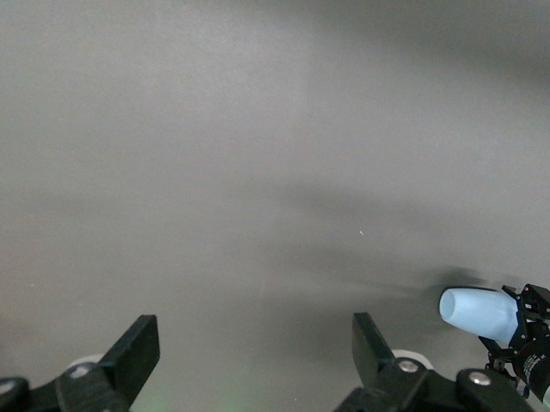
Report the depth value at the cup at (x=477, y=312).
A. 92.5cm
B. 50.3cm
B
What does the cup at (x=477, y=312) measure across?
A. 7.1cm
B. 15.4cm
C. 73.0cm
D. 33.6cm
A
